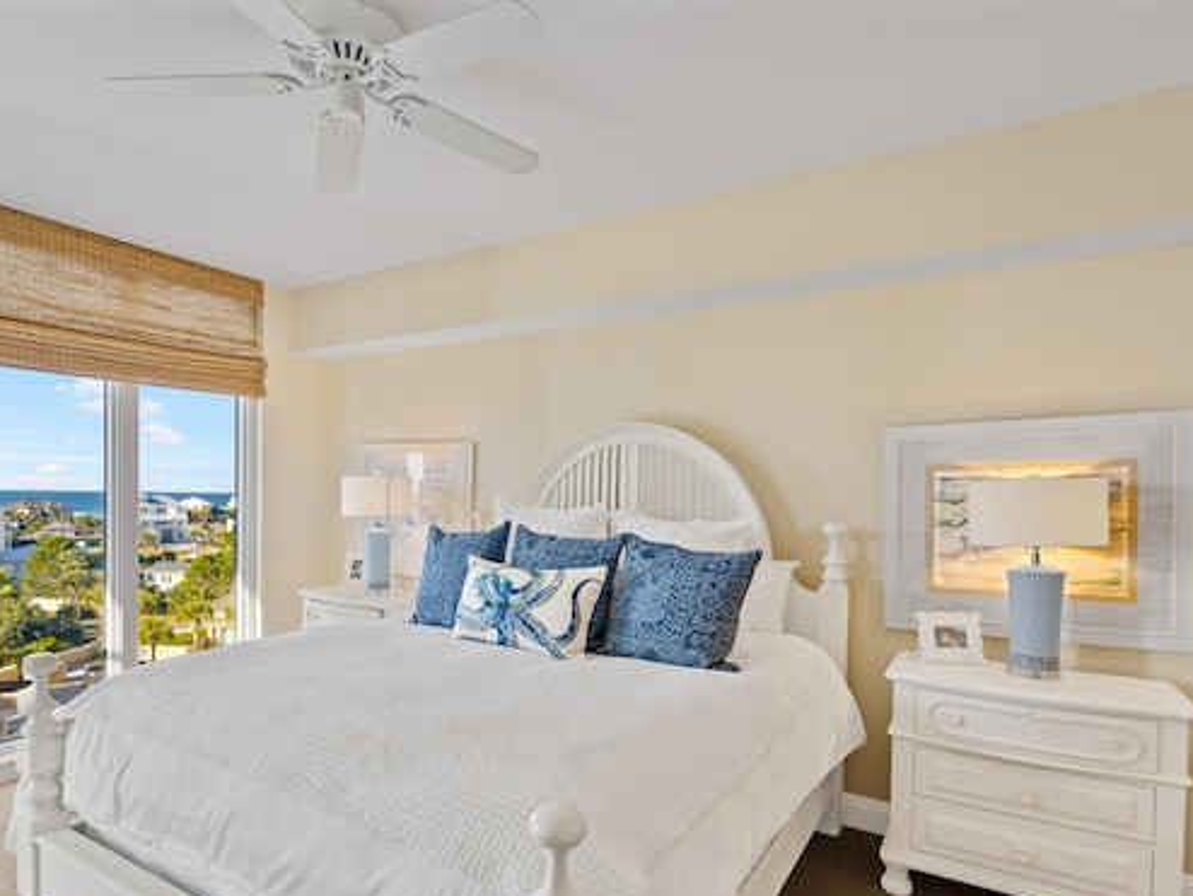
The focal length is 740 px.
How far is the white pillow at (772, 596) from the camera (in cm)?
293.4
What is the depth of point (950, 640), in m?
2.629
